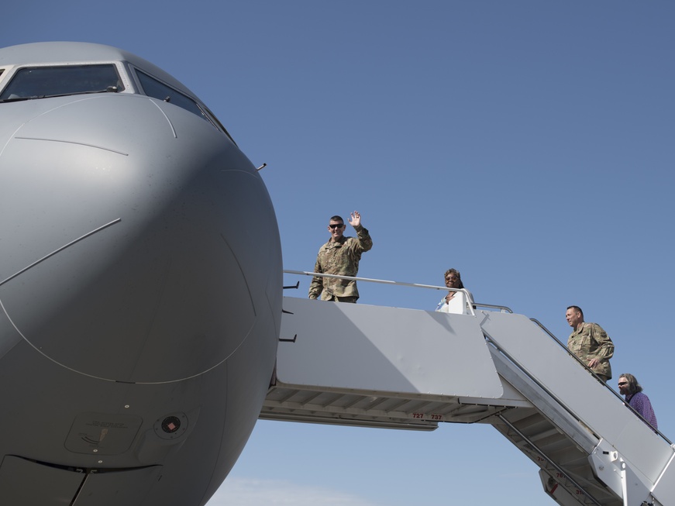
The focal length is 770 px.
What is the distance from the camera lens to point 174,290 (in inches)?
144

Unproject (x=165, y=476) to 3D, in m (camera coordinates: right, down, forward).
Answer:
(-0.93, 1.21, 4.19)

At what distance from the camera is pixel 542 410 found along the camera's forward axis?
34.2ft

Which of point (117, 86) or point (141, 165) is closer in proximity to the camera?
point (141, 165)

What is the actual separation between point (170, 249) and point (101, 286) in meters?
0.36

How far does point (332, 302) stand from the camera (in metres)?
9.45

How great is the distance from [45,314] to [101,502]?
1.11 meters

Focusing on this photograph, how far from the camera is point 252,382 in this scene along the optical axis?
14.5 ft

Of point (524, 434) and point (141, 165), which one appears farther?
point (524, 434)

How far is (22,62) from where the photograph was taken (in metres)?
5.20

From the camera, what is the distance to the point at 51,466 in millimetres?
3848

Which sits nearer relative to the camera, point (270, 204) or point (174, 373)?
point (174, 373)

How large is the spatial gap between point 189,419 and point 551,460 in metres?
8.76

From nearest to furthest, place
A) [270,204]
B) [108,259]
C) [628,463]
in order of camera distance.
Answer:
[108,259] → [270,204] → [628,463]

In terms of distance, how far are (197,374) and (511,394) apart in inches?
284

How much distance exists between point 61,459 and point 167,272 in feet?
3.64

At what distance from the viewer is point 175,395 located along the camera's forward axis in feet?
12.9

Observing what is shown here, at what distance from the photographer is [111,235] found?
11.8ft

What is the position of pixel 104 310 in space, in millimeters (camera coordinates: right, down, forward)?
(-1081, 266, 3597)

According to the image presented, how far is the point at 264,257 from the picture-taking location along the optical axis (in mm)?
4183

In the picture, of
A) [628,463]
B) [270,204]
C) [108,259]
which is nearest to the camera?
[108,259]

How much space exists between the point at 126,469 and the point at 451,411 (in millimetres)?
7256

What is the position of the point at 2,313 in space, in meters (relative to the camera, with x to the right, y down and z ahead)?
(-1.56, 0.28, 3.64)
